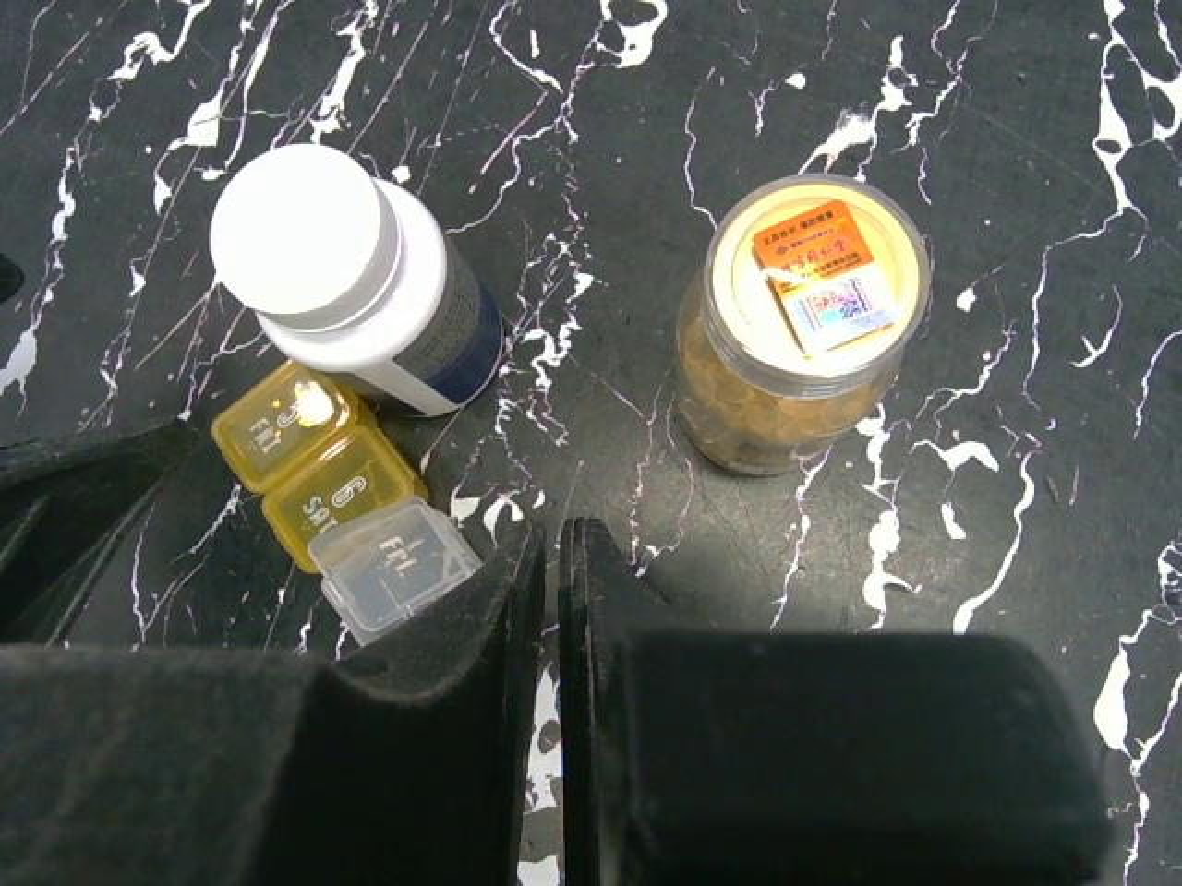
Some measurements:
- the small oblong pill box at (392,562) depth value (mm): 197
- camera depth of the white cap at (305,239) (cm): 15.2
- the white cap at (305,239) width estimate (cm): 4.1
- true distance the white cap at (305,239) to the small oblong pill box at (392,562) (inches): 3.4
